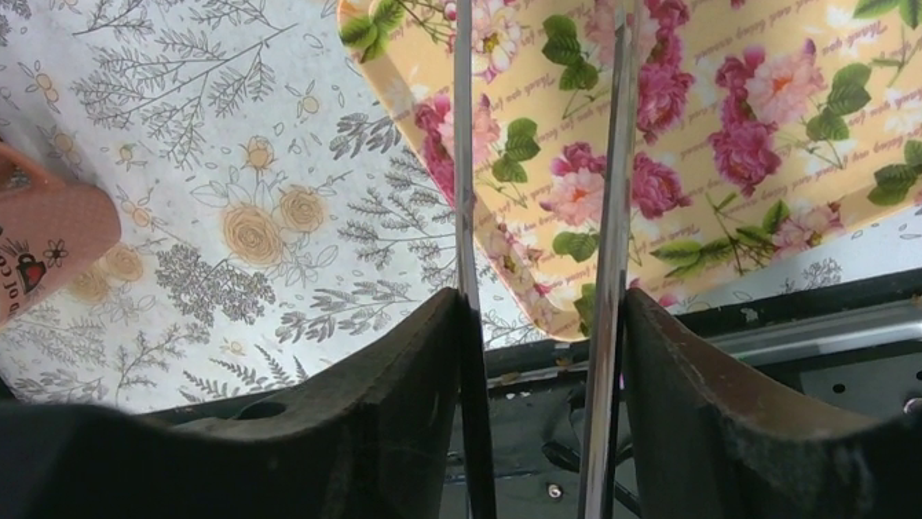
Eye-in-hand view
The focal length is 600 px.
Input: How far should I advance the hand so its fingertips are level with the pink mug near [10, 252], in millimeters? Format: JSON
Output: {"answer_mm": 101}
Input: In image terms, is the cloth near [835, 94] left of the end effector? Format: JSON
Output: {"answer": false}
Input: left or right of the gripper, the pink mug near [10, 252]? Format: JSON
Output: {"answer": "left"}
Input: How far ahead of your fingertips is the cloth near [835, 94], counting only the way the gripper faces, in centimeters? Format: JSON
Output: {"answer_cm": 13.1}
